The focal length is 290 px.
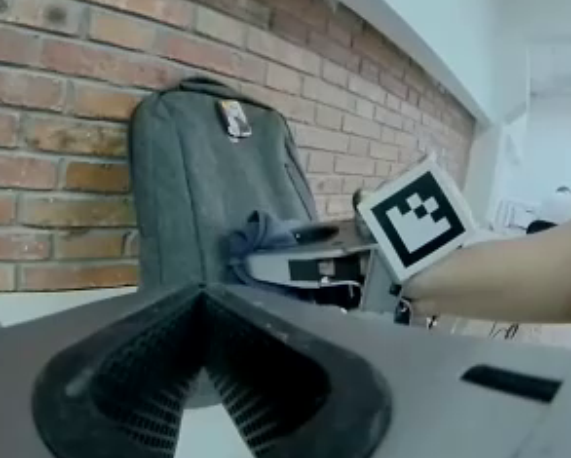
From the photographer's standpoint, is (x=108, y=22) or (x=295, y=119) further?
(x=295, y=119)

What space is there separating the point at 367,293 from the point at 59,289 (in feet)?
1.488

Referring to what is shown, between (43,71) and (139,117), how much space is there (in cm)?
16.3

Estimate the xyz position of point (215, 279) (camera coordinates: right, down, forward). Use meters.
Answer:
(-0.066, 0.051, 0.290)

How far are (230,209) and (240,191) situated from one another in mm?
33

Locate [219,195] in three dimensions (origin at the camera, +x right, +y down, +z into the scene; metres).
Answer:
(-0.074, -0.036, 0.328)

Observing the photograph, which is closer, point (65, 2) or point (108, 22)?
point (65, 2)

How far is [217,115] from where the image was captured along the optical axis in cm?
40.5

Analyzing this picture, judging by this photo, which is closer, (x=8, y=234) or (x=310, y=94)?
(x=8, y=234)

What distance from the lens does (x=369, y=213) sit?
0.222m

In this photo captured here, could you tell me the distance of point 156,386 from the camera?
0.089 meters

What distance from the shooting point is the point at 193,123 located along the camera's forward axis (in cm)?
35.8

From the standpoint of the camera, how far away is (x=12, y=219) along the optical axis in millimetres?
308

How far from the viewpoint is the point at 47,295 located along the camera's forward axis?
382 mm

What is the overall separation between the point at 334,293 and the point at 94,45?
1.442 ft

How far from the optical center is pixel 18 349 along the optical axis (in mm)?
56

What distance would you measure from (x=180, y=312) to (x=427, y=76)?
1.403 metres

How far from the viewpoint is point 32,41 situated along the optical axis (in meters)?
0.235

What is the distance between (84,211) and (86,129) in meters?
0.131

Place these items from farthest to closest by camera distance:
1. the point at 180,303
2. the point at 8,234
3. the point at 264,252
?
the point at 8,234 → the point at 264,252 → the point at 180,303

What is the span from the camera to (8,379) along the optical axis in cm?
4.6

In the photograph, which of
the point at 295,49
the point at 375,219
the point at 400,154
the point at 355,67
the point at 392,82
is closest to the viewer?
the point at 375,219

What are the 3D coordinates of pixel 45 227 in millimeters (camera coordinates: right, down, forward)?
(-349, 18, 349)
